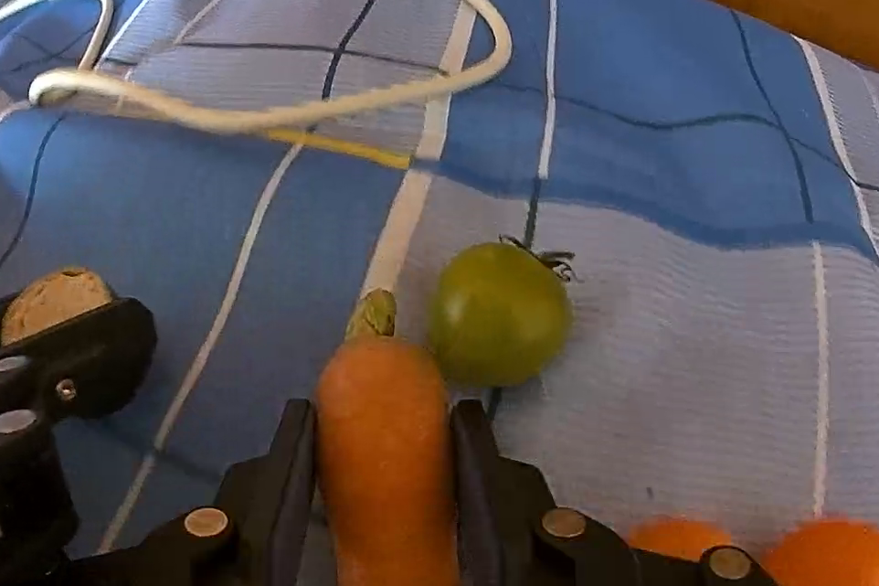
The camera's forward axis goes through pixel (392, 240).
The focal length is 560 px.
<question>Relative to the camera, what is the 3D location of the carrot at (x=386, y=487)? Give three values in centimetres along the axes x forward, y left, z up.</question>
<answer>(9.9, -0.1, -4.1)</answer>
